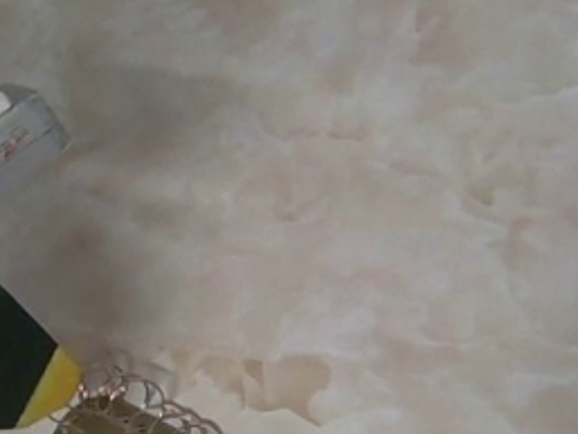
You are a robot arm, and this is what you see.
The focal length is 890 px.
What's the depth to pixel column 504, row 14, in cm?
39.9 cm.

hey which is further back, pixel column 450, row 304 or pixel column 39, row 5
Pixel column 39, row 5.

How far off is pixel column 410, row 228 from whoever took this picture, in cm?
36.4 cm.

Would pixel column 255, row 57 be farther from the viewpoint than pixel column 540, row 185?
Yes.

depth of pixel column 410, row 300
Report lengths in cm.
34.7 cm.

Kindly provide the distance between pixel column 255, row 57 and pixel column 450, row 304. Report lengths in cm.
17.5 cm.

How far from pixel column 504, row 14 is pixel column 39, row 5, in cm?
28.3 cm.

Pixel column 410, row 300 and pixel column 410, row 228: distance, in cm?
3.3 cm.

